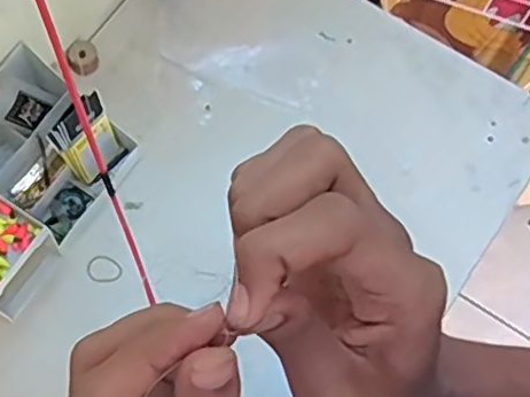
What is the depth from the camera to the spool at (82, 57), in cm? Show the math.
Edge pixels: (82, 39), (82, 76)
Actual span across the view ≈ 4.3 cm
Span in pixels = 76 - 39 = 37 px
Focal length ≈ 680 px
Distance = focal length × actual span / span in pixels = 680 × 4.3 / 37 = 79.0 cm
